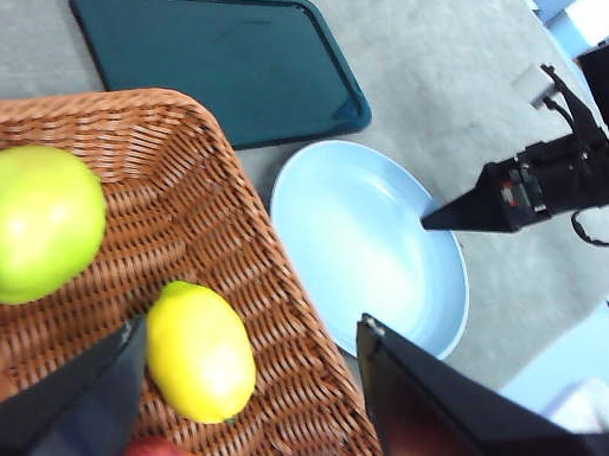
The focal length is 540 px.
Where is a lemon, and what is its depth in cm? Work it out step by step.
Pixel: (200, 360)
Edge pixels: (201, 286), (201, 422)
Span in the image = 422 - 286 = 136 px
Real span ~ 7.3 cm
Distance from the camera = focal length * real span / span in the image = 540 * 7.3 / 136 = 29.0 cm
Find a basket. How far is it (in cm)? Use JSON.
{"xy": [187, 218], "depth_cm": 36.7}
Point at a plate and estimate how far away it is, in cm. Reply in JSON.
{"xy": [347, 209], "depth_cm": 48.0}
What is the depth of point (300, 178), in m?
0.454
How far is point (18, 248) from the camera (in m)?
0.245
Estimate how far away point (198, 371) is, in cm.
28.0
